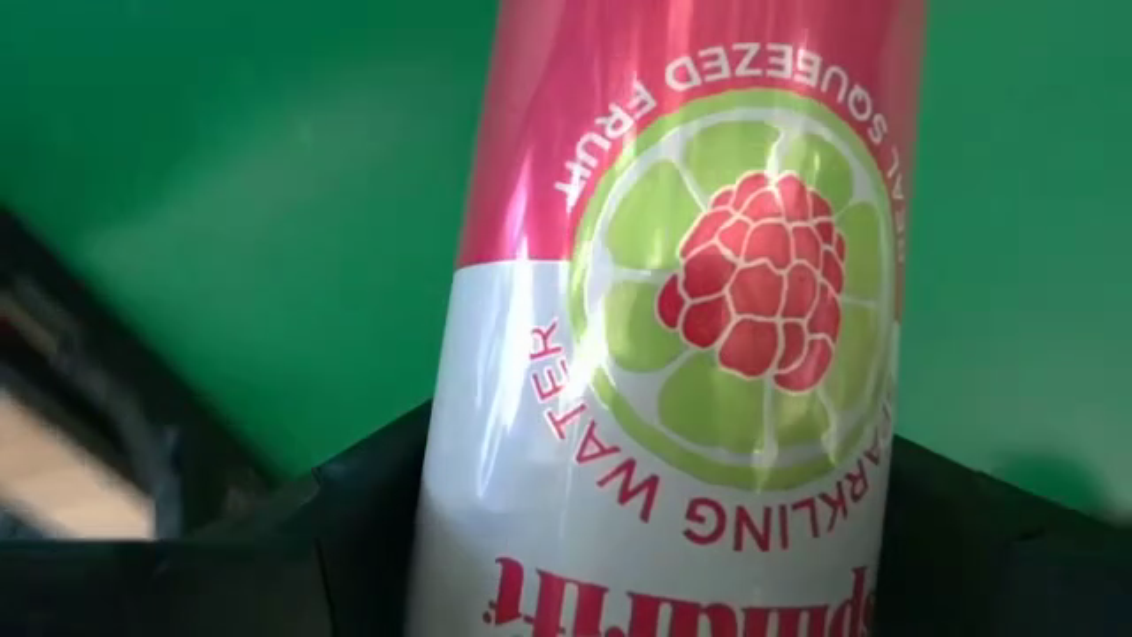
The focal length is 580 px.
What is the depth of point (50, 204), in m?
0.248
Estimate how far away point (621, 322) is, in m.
0.066
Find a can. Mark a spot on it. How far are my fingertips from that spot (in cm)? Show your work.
Where the fingertips would meet: pixel (624, 424), depth ≈ 11.0 cm
Can: pixel (655, 485), depth ≈ 6.4 cm
Forward = object depth − fingertip depth = 6.4 − 11.0 = -4.6 cm
Right of the fingertips ≈ -0.1 cm
Down from the fingertips ≈ -0.1 cm
Total distance = √(forward² + right² + down²) = √((-4.6)² + (-0.1)² + (-0.1)²) = 4.6 cm
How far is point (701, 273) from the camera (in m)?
0.065
